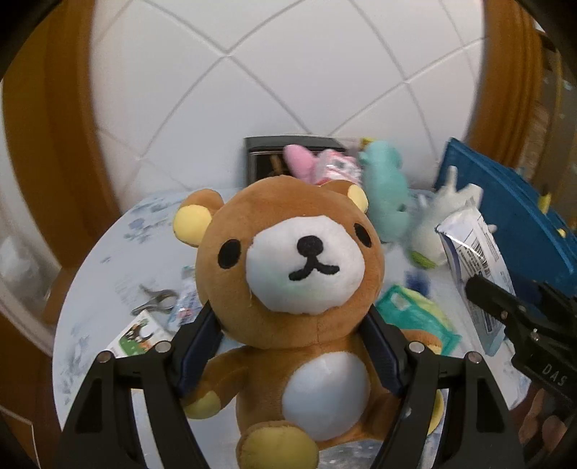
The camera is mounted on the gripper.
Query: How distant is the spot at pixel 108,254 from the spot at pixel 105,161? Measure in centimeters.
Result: 34.6
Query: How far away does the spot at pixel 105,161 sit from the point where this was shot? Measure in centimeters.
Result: 51.8
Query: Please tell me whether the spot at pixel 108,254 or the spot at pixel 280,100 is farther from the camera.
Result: spot at pixel 280,100
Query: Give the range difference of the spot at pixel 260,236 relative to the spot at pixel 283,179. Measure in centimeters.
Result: -2.5
